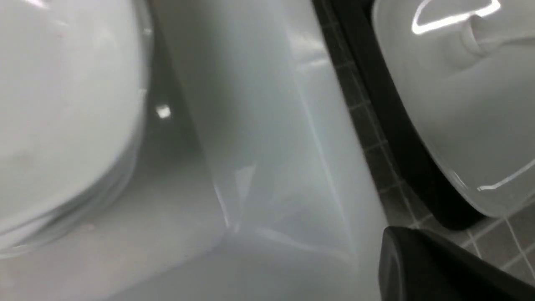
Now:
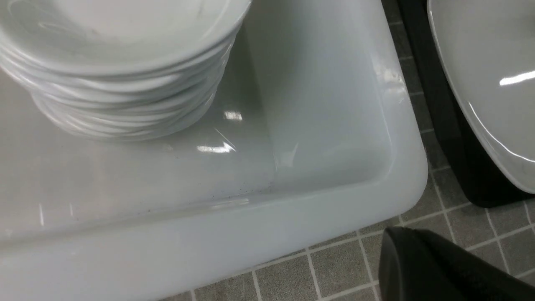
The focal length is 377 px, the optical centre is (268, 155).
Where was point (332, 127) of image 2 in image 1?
[277, 196]
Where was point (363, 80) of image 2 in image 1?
[303, 158]
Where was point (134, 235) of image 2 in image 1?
out of view
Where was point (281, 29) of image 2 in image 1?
[199, 67]
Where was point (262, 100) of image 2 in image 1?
[195, 143]
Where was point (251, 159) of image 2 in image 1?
[194, 217]
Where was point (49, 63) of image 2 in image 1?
out of view
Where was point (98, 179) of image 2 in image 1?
[7, 286]
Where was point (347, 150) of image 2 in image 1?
[298, 230]
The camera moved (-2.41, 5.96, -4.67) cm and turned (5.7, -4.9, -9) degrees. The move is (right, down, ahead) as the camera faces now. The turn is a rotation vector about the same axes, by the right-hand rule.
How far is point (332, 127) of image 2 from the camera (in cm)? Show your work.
In image 1: (277, 196)
Lens distortion: small
With the camera's turn undone = (277, 196) rotated by (-5.7, 4.9, 9) degrees = (300, 238)
Shift in y = 238 − 127 = 111 px
Pixels from centre = 238 − 155 = 83 px
Depth = (focal length × move down − pixels from centre × move ahead) ÷ shift = (377 × 5.96 − 83 × (-4.67)) ÷ 111 = (2246.92 − (-387.61)) ÷ 111 = 2634.53 ÷ 111 = 23.7 cm
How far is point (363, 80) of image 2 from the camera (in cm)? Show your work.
In image 1: (303, 158)
Lens distortion: small
With the camera's turn undone = (303, 158) rotated by (-5.7, 4.9, 9) degrees = (332, 204)
Shift in y = 204 − 80 = 124 px
Pixels from centre = 204 − 155 = 49 px
Depth = (focal length × move down − pixels from centre × move ahead) ÷ shift = (377 × 5.96 − 49 × (-4.67)) ÷ 124 = (2246.92 − (-228.83)) ÷ 124 = 2475.75 ÷ 124 = 20.0 cm
